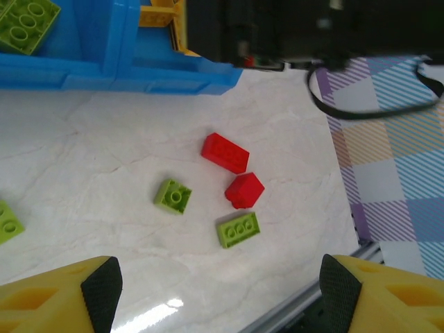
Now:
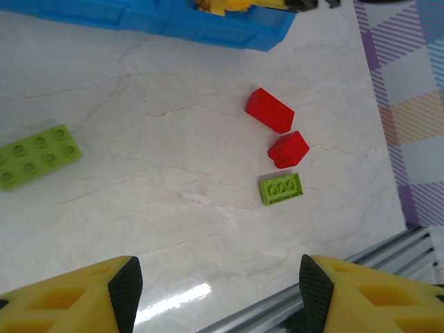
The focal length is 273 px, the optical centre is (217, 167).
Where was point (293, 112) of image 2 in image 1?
[247, 153]
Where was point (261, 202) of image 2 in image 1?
[220, 245]
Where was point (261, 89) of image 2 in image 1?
[215, 133]
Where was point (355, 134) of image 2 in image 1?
[310, 162]
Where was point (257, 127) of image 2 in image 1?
[213, 169]
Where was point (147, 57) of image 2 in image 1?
[96, 111]
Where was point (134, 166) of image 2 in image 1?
[86, 229]
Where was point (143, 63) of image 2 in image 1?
[92, 118]
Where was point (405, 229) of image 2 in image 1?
[358, 247]
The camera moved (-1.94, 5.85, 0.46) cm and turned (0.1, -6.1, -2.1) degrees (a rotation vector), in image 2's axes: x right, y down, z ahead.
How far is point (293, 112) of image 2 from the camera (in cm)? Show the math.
Match in image 1: (247, 153)
Lens distortion: small
Corrected for the turn = (247, 153) rotated by (-0.1, 6.1, 2.1) degrees = (277, 155)
Shift in y = 155 − 112 = 43 px
Pixels from centre = 155 − 167 = -12 px
Depth = (focal length × move down − pixels from centre × move ahead) / shift = (273 × 5.85 − (-12) × 0.46) / 43 = (1597.05 − (-5.52)) / 43 = 1602.57 / 43 = 37.3 cm
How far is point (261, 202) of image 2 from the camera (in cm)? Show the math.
Match in image 1: (220, 245)
Lens distortion: small
Corrected for the turn = (220, 245) rotated by (-0.1, 6.1, 2.1) degrees = (246, 247)
Shift in y = 247 − 202 = 45 px
Pixels from centre = 247 − 167 = 80 px
Depth = (focal length × move down − pixels from centre × move ahead) / shift = (273 × 5.85 − 80 × 0.46) / 45 = (1597.05 − 36.8) / 45 = 1560.25 / 45 = 34.7 cm
